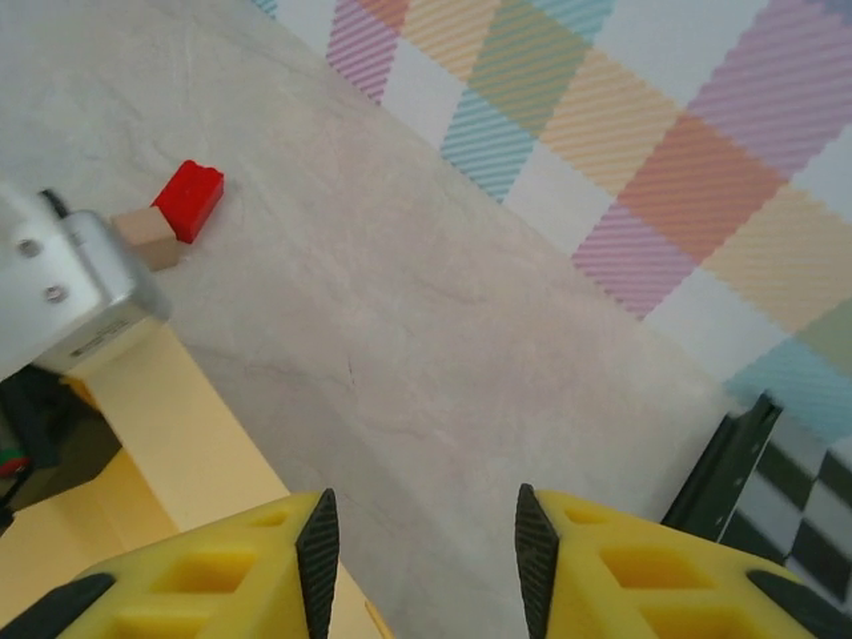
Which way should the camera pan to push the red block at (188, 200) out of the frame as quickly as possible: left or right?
right
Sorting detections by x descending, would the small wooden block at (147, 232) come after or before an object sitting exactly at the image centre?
after
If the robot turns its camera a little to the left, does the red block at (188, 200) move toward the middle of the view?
yes
